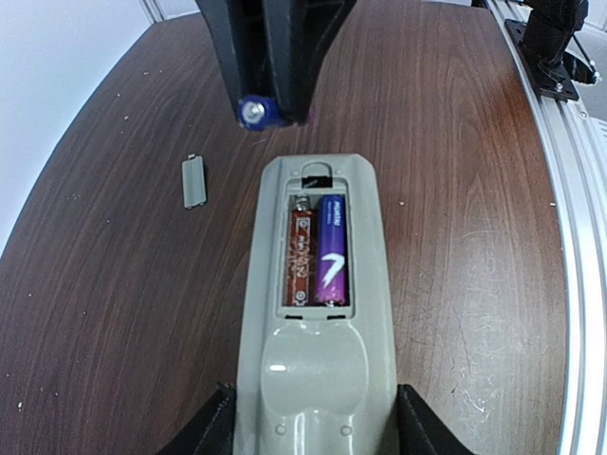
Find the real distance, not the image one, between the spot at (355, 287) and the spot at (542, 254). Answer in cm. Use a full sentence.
The straight-line distance between the spot at (355, 287) and the spot at (542, 254) is 22.7 cm.

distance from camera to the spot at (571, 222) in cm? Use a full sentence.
The spot at (571, 222) has a depth from the camera of 23.3 cm.

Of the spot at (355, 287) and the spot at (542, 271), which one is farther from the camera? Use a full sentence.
Between the spot at (542, 271) and the spot at (355, 287), the greater distance from the camera belongs to the spot at (542, 271).

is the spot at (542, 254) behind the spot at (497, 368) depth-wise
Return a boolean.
true

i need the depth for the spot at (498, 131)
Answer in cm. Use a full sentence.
The spot at (498, 131) lies at roughly 28.8 cm from the camera.

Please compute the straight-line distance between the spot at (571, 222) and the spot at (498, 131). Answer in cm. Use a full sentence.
The vector from the spot at (571, 222) to the spot at (498, 131) has a length of 12.3 cm.

